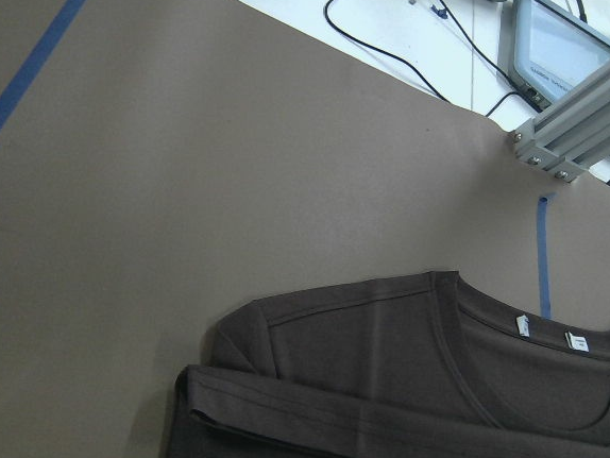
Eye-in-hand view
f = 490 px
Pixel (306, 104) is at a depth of 378 mm.
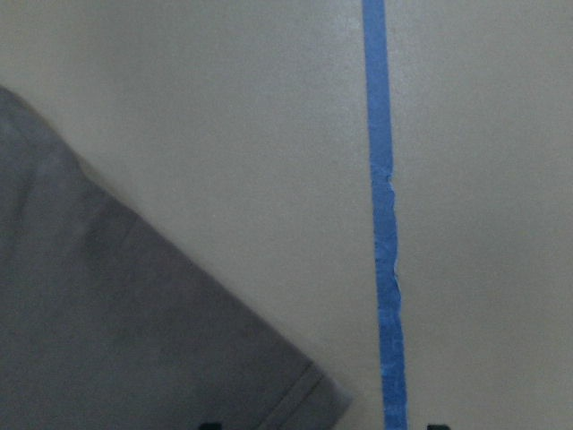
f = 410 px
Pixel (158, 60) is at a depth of 194 mm.
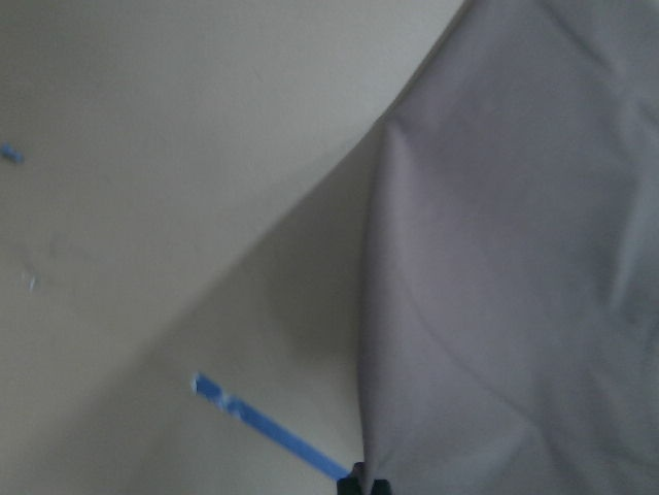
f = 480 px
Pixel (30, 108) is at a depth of 251 mm.
